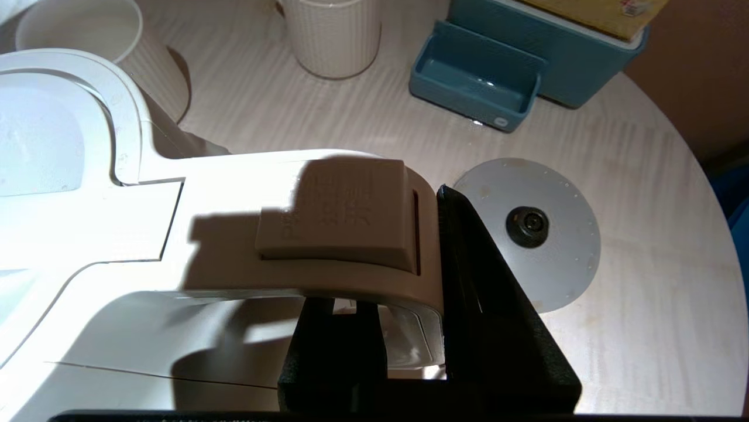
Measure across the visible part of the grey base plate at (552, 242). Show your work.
Physical size: about 13.8 cm
Endpoints: (497, 159), (584, 290)
Size in the image = sqrt((584 - 497)^2 + (290 - 159)^2) = 157 px
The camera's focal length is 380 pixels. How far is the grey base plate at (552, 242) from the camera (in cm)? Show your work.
Depth = focal length * physical size / size in the image = 380 * 13.8 / 157 = 33.4 cm
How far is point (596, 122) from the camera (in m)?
0.395
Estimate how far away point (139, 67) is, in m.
0.302
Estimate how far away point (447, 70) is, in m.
0.400
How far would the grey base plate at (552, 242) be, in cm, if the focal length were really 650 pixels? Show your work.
Depth = focal length * physical size / size in the image = 650 * 13.8 / 157 = 57.1 cm
